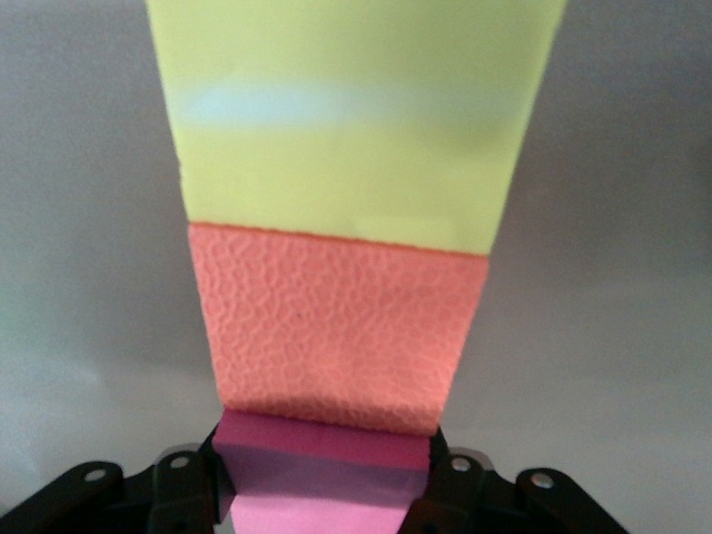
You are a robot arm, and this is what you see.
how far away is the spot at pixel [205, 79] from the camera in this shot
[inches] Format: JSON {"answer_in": 3.0}
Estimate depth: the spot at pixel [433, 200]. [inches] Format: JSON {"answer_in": 3.3}
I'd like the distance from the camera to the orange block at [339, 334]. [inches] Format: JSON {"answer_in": 4.0}
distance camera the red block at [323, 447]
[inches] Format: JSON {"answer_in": 4.4}
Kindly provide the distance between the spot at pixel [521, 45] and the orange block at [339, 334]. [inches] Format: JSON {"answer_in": 2.7}
